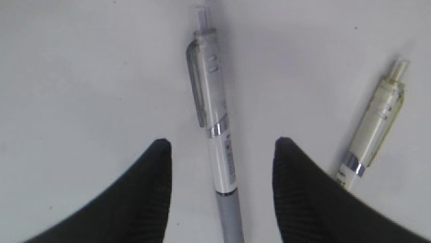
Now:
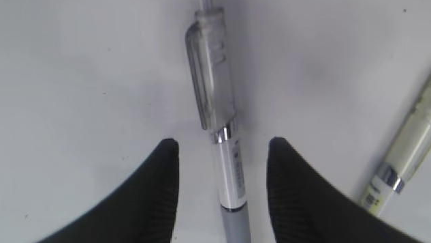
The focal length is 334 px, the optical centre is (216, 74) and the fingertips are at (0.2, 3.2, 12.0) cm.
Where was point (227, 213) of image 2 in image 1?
[220, 197]
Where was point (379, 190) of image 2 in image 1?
[345, 174]
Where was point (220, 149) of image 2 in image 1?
[215, 143]
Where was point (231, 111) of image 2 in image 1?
[223, 111]
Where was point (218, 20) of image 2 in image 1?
[212, 38]
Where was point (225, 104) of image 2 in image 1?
[218, 105]
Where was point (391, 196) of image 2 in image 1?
[354, 179]
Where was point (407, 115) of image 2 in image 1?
[364, 111]
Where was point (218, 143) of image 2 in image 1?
[213, 137]
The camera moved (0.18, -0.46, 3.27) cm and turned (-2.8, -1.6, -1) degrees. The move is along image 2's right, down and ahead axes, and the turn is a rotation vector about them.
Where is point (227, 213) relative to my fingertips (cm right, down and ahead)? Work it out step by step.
Match in image 1: (220, 197)
Lens distortion: small
Corrected for the turn = (220, 197) rotated by (2.8, 1.6, 1) degrees = (227, 179)
Shift in y = 179 − 213 = -34 px
Pixels from centre = 179 − 74 = 105 px
Depth = (focal length × move down − pixels from centre × move ahead) / shift = (334 × (-0.46) − 105 × 3.27) / (-34) = (-153.64 − 343.35) / (-34) = -496.99 / (-34) = 14.6 cm
Right of the camera = (x − centre x) × depth / focal length = (227 − 216) × 14.6 / 334 = 0.5 cm
Down from the camera = (y − centre y) × depth / focal length = (213 − 74) × 14.6 / 334 = 6.1 cm
From the fingertips = (right, down, depth) − fingertips = (0.5, 6.1, 14.6) − (0.2, 3.2, 12.0) = (0.3, 2.9, 2.6) cm
Between the fingers? no
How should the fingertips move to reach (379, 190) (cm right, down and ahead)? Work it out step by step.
Match in image 1: (345, 174)
Lens distortion: small
Corrected for the turn = (345, 174) rotated by (2.8, 1.6, 1) degrees = (352, 160)
Shift in y = 160 − 190 = -30 px
Pixels from centre = 160 − 74 = 86 px
Depth = (focal length × move down − pixels from centre × move ahead) / shift = (334 × (-0.46) − 86 × 3.27) / (-30) = (-153.64 − 281.22) / (-30) = -434.86 / (-30) = 14.5 cm
Right of the camera = (x − centre x) × depth / focal length = (379 − 216) × 14.5 / 334 = 7.1 cm
Down from the camera = (y − centre y) × depth / focal length = (190 − 74) × 14.5 / 334 = 5.0 cm
From the fingertips = (right, down, depth) − fingertips = (7.1, 5.0, 14.5) − (0.2, 3.2, 12.0) = (6.9, 1.8, 2.5) cm
Between the fingers? no
